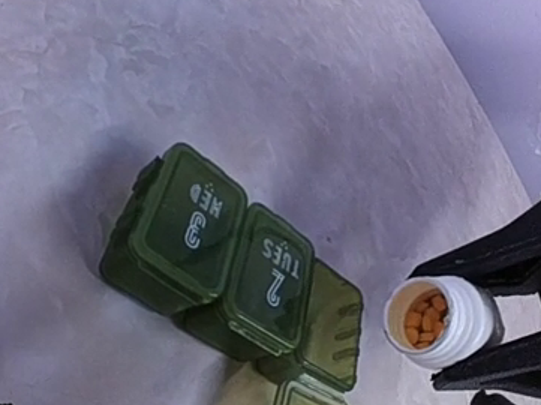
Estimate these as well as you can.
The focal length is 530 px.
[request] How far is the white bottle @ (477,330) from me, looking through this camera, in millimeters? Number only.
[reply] 145
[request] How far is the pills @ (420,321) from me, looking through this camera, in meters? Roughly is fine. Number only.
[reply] 0.15
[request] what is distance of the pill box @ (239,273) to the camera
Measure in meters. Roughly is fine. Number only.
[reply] 0.14
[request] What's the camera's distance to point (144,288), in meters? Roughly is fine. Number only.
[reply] 0.13
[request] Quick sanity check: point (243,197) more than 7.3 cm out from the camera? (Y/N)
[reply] Y.
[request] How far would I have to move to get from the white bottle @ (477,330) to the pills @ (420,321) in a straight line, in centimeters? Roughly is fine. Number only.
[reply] 2
